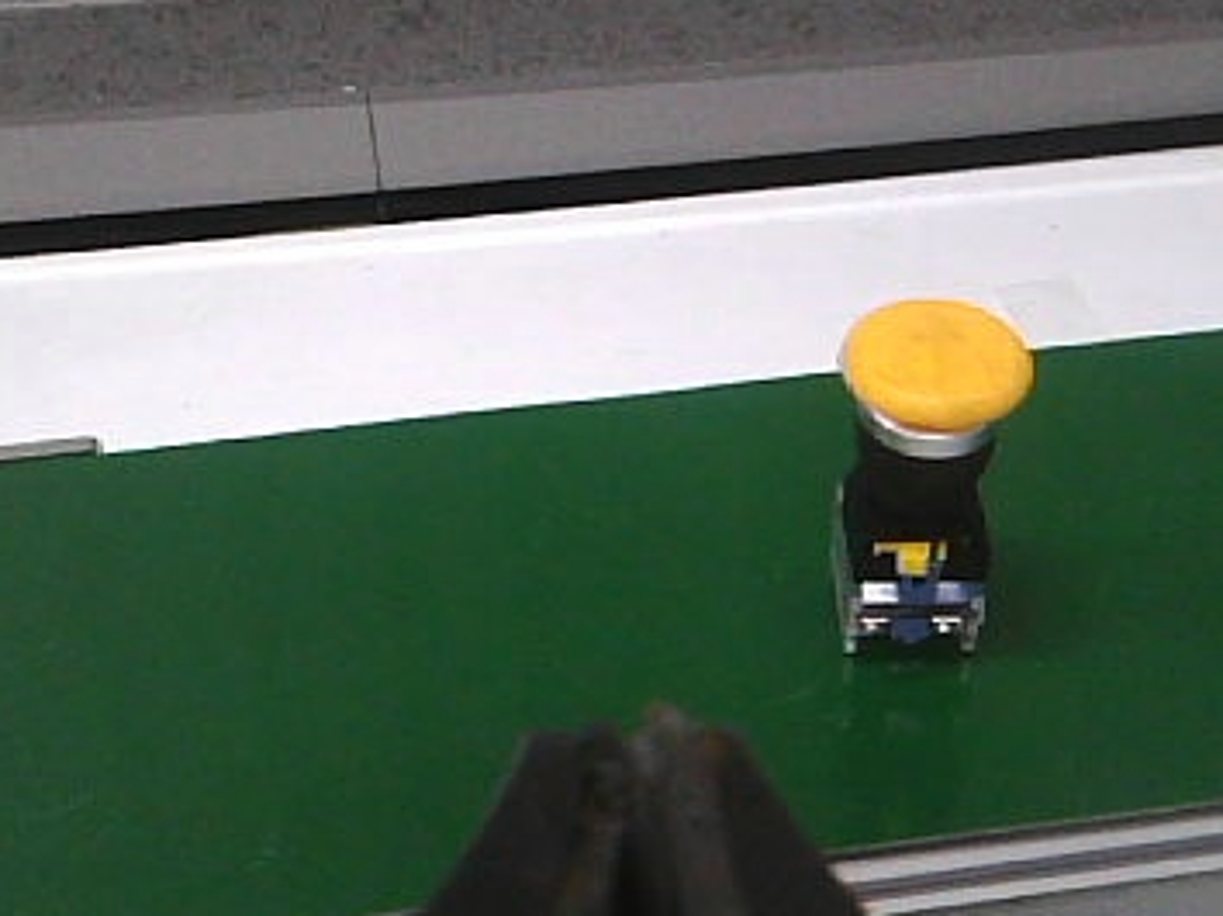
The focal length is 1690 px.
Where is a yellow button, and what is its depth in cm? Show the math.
Position in the image: (934, 364)
Opposite edges: (844, 366), (1031, 366)
Size in pixels = 1031 - 844 = 187 px
Real size: about 3.7 cm
Distance from the camera = focal length * real size / size in pixels = 1690 * 3.7 / 187 = 33.4 cm
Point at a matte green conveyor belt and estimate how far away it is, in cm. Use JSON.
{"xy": [126, 703], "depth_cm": 37.1}
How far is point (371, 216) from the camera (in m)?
0.64
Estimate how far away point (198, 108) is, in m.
0.59
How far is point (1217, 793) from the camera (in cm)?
34.8
